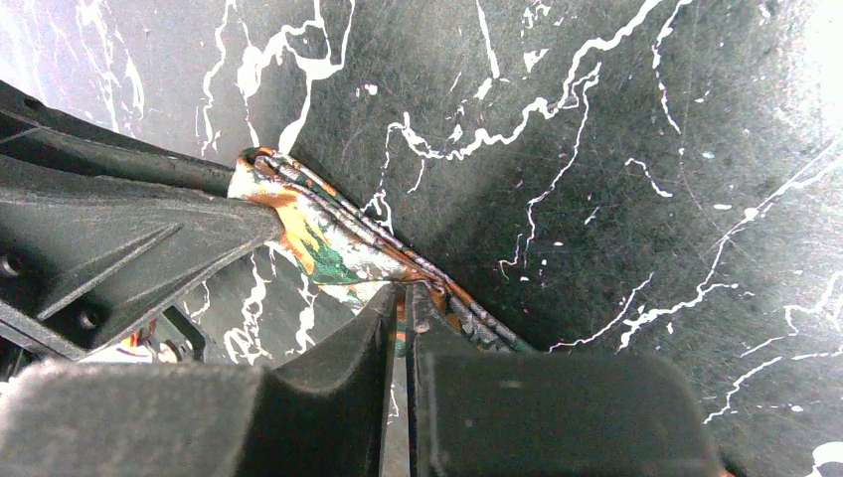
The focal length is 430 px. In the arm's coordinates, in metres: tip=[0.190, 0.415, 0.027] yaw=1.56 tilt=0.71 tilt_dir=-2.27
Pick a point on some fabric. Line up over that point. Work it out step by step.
Fabric: pixel (349, 257)
Where the gripper would land: (403, 290)
Error right in the image ≈ -0.021 m
Error up in the image ≈ 0.009 m
Image right, in the arm's axes = (cos(yaw), sin(yaw)) = (cos(1.56), sin(1.56)) = (0.011, 1.000)
Image up, in the arm's axes = (-sin(yaw), cos(yaw)) = (-1.000, 0.011)
Move = error right × image right + error up × image up = -0.021 × (0.011, 1.000) + 0.009 × (-1.000, 0.011) = (-0.009, -0.021) m
Target = tip + move = (0.190, 0.415) + (-0.009, -0.021) = (0.181, 0.394) m
Length of the move = √((-0.009)² + (-0.021)²) = 0.023 m
Lined up to begin with (within 0.02 m)? 0.023 ≥ 0.02, so no
